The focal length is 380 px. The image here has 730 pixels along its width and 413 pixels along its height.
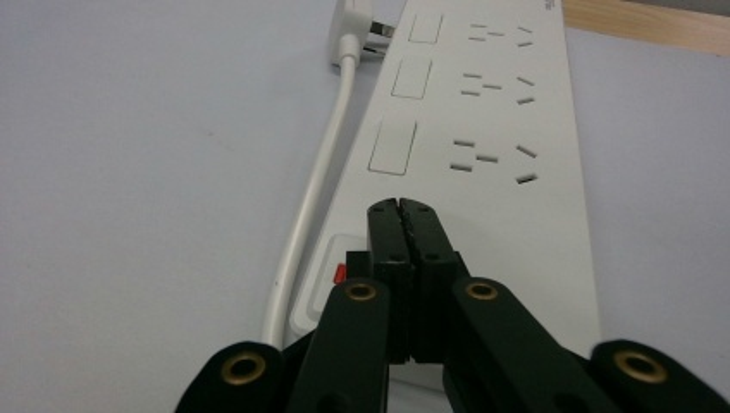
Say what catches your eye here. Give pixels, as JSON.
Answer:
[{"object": "red switch", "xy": [338, 274]}]

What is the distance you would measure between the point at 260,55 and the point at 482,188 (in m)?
0.171

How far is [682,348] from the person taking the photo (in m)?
0.119

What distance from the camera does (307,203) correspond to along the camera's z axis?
144 mm

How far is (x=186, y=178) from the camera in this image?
0.568ft

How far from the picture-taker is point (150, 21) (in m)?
0.266

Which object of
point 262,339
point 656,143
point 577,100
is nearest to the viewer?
point 262,339

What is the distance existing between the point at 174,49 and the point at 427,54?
168mm

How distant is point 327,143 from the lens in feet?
0.516

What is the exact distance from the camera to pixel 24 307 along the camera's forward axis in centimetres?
13.8

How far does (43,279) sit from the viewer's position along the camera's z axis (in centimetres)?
14.4

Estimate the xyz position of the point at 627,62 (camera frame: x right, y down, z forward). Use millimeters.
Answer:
(150, -82, 211)

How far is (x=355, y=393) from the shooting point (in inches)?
1.88

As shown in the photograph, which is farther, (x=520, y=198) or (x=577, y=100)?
(x=577, y=100)

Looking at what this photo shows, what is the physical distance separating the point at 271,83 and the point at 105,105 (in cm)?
9.3

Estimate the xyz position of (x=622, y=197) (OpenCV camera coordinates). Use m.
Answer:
(0.108, -0.004, 0.156)

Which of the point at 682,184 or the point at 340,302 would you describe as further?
the point at 682,184

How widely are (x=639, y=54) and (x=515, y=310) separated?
0.751ft
